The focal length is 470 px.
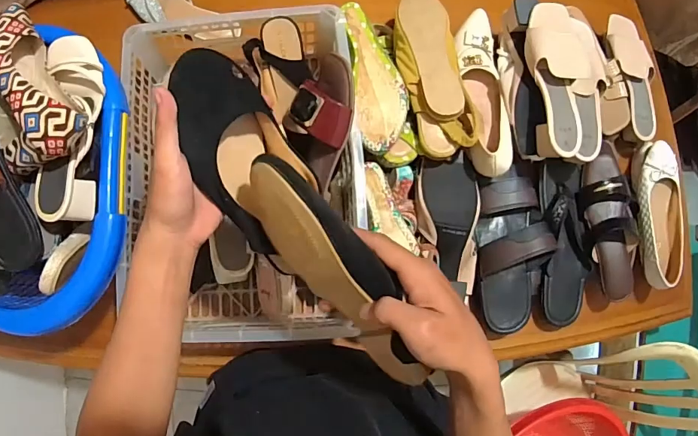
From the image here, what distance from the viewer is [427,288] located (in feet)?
1.159

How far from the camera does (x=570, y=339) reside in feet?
2.353

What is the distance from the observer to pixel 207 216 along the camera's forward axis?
0.399 meters

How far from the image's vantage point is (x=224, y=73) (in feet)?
1.146

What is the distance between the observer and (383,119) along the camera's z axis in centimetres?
61.0

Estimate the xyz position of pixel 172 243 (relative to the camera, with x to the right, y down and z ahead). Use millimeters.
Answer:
(-146, 22, 367)

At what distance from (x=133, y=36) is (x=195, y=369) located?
50.7 centimetres

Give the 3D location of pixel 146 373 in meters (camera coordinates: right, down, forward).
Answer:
(-0.172, 0.141, 0.367)

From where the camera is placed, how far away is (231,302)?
0.674m

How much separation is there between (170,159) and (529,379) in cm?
100.9

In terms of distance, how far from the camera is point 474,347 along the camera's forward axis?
1.138 ft

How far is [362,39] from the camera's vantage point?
61.7 centimetres

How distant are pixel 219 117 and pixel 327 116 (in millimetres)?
230

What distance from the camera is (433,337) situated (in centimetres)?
33.0

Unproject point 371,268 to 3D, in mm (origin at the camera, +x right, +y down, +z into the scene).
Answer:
(18, 39, 364)
